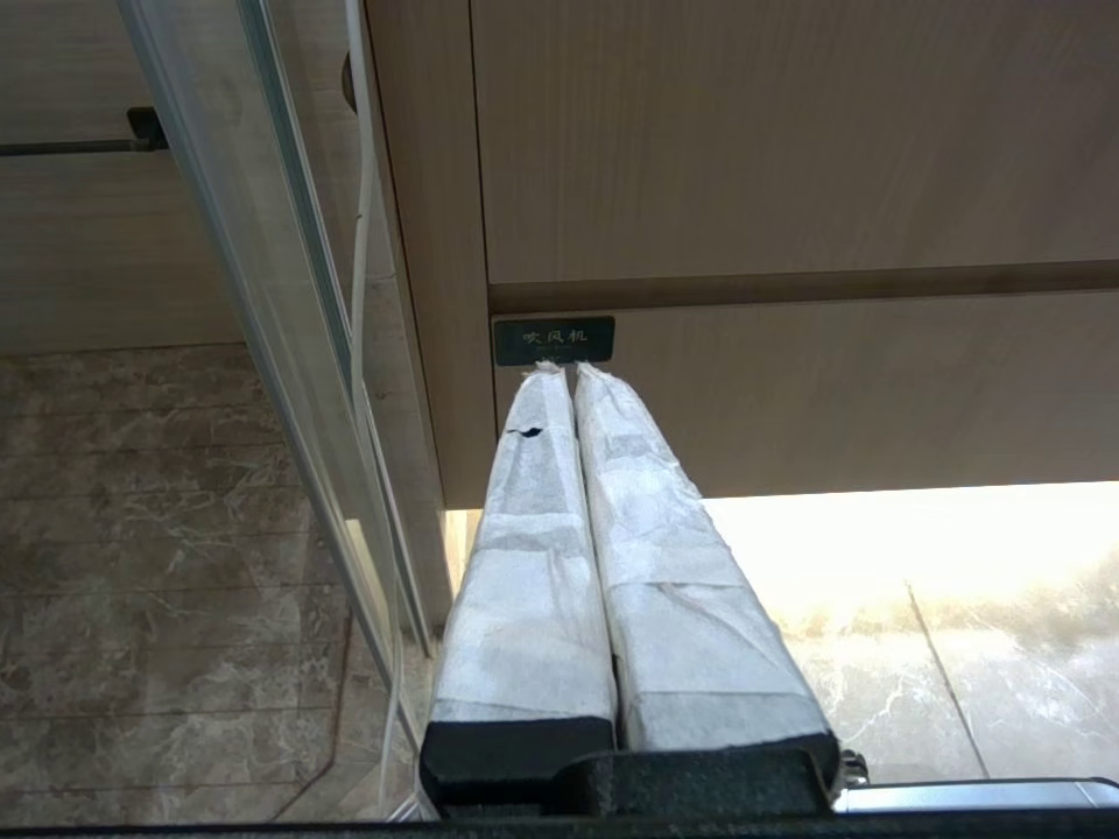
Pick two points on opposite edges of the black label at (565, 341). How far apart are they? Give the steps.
True size ~ 10.1 cm
Edges: (492, 343), (614, 340)
Apparent size = sqrt((614 - 492)**2 + (343 - 340)**2) = 122 px
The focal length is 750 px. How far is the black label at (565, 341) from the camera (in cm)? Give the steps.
Distance from the camera = focal length * true size / apparent size = 750 * 10.1 / 122 = 62.1 cm
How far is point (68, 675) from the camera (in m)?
0.86
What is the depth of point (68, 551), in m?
0.97
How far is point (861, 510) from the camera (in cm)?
104.5
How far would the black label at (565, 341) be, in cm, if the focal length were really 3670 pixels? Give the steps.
Distance from the camera = focal length * true size / apparent size = 3670 * 10.1 / 122 = 303.8 cm
